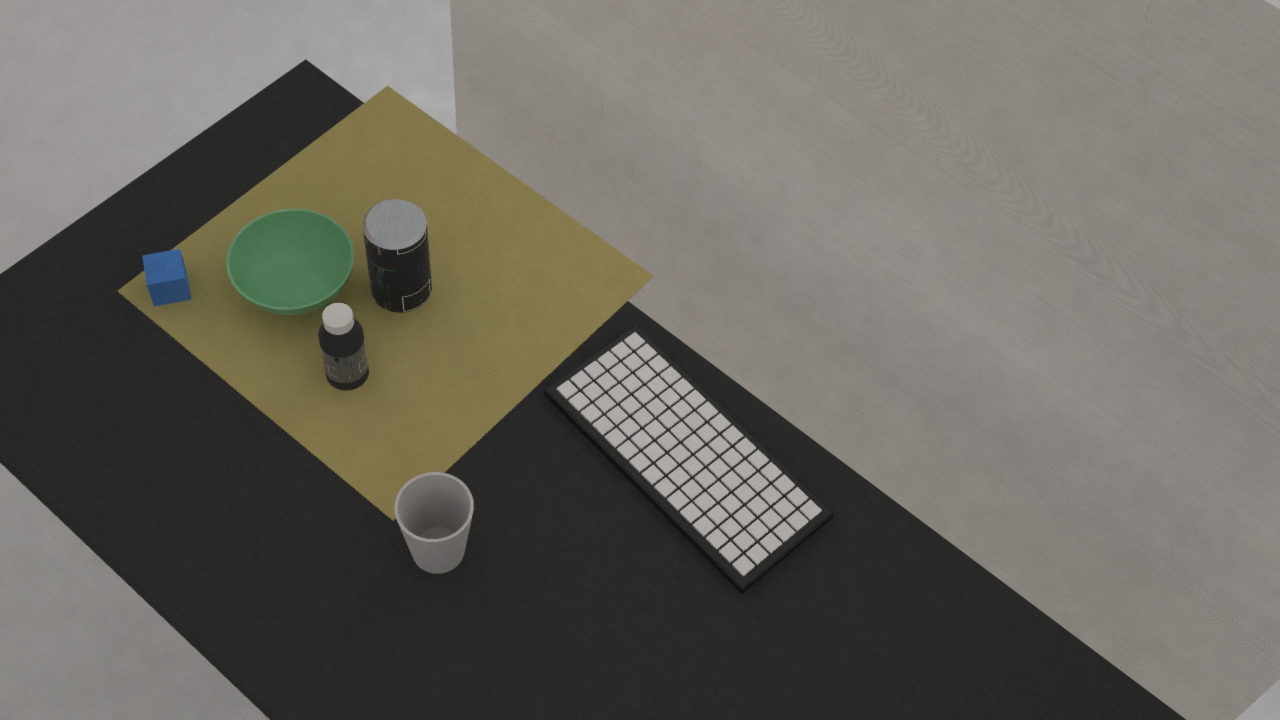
Q: Depth of the bowl located at 290,261 from the viewer in feet?
A: About 5.7ft
Q: Any idea how far point 1146,262 is from the cube located at 166,277 in feet?
A: About 3.3ft
Q: So is the cube located at 166,277 further from the camera than 2ft, would you say? Write 1 for yes and 0 for no.
A: 1
Q: Kindly provide the distance between the bottle located at 343,348 and the bowl located at 290,261. Report lengths in feet.
A: About 0.6ft
Q: Find the distance between point 729,429 and the camera. Report lengths in feet.
A: About 5.4ft
